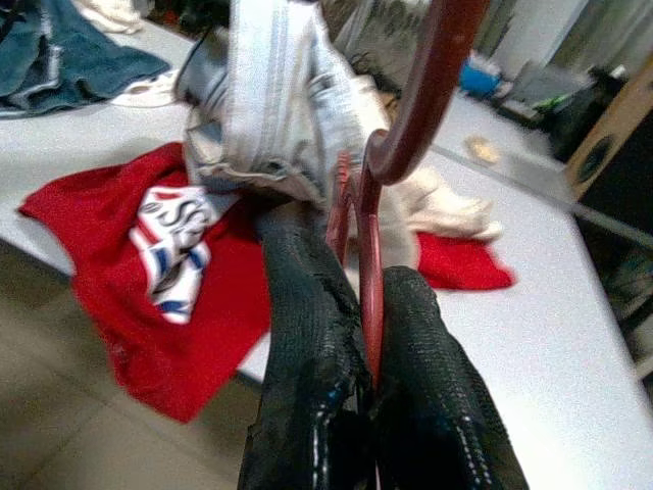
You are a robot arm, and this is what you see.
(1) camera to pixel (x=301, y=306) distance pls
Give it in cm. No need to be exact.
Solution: 7
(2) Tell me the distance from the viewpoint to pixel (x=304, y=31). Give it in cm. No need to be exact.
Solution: 29
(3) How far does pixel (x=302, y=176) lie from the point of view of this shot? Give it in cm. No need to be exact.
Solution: 32
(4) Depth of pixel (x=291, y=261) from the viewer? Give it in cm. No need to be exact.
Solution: 8
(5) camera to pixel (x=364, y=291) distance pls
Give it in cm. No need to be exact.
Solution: 8
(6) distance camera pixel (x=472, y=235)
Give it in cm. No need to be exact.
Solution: 56
